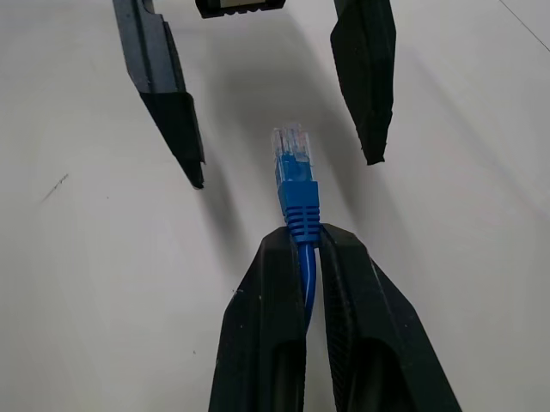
What's the distance between the point at x=303, y=140 and the point at x=351, y=299, in cm?
6.0cm

Say how far the point at x=372, y=96 is from the point at x=211, y=256. Report lengths in cm.
9.6cm

i need the depth for the point at x=211, y=256
Report lengths in cm.
15.6cm

In the actual world, the point at x=257, y=280 is how far from the point at x=225, y=112, in cm?
14.2cm

What distance separates the point at x=372, y=96 from the camera, in cm?
11.1cm

I'd like the distance from the camera to the point at x=303, y=140. Report lengths in cm.
11.1cm

Less than 4cm between the lens and the point at x=257, y=280?
no

Tell me the distance from the viewpoint to the point at x=351, y=299. Report lengths in cm.
6.6cm

